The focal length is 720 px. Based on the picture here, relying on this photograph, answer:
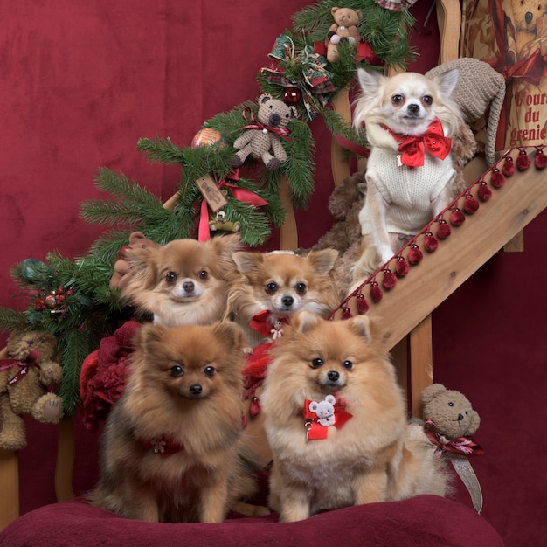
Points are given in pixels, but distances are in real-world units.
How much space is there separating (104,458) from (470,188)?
1.37 meters

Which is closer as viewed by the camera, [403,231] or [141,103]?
[403,231]

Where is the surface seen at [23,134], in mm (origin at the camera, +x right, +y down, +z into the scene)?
(-1056, -588, 3057)

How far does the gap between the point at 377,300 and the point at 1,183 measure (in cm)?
175

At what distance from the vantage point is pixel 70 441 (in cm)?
267

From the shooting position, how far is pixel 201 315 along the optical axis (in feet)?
7.05

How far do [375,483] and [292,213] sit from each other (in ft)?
4.57

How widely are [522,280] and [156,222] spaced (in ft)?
5.40

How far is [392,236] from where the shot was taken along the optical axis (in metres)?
2.48

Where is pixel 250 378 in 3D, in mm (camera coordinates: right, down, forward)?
(-66, 300, 2061)

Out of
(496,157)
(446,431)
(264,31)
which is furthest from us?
(264,31)

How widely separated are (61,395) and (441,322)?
1709 mm

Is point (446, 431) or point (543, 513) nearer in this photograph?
point (446, 431)

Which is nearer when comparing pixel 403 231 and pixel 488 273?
pixel 403 231

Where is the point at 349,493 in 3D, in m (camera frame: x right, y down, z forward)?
(0.18, 0.53, 1.73)

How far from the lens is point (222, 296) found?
2191 mm

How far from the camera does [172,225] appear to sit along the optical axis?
2.57m

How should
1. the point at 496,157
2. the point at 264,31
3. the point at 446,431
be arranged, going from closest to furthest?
the point at 446,431 → the point at 496,157 → the point at 264,31

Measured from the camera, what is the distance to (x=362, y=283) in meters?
2.28

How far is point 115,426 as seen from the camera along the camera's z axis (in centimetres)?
181

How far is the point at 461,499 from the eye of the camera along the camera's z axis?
232 cm

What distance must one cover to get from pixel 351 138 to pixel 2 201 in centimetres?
150

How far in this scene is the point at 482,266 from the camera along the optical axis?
10.7 feet
